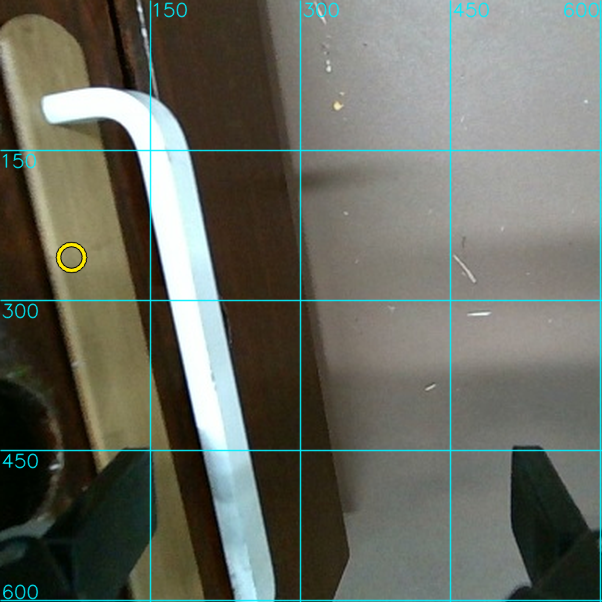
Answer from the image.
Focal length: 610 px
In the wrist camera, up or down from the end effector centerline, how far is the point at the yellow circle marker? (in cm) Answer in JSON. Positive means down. {"down_cm": -5.6}
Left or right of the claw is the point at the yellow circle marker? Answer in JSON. {"value": "left"}
